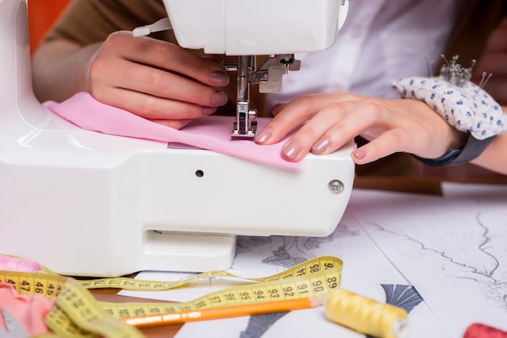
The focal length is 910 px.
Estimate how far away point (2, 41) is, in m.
0.67
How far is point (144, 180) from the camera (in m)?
0.66
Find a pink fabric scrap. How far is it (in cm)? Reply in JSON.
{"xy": [155, 131], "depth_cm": 67.2}
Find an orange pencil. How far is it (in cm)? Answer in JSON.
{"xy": [223, 312], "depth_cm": 61.4}
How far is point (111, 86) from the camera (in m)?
0.70
